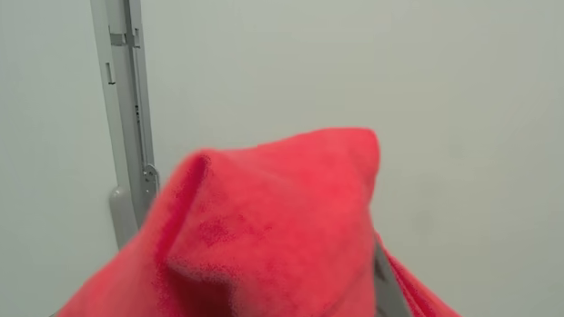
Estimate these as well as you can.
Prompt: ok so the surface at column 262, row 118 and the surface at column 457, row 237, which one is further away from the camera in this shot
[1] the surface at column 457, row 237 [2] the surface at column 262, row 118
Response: [2]

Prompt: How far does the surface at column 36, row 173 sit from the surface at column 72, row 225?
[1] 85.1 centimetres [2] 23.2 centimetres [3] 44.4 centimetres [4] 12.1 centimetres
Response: [4]

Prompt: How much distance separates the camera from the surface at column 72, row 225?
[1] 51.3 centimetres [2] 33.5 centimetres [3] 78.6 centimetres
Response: [3]

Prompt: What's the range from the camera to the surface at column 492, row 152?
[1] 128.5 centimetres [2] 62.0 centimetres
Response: [2]

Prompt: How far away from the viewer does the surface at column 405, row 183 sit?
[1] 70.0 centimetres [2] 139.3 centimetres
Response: [1]

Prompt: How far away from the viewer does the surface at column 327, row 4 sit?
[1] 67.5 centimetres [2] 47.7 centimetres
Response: [1]

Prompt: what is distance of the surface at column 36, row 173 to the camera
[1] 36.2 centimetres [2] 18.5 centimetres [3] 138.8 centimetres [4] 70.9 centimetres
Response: [4]

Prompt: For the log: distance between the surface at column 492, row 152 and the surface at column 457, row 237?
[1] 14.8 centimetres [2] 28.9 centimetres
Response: [1]

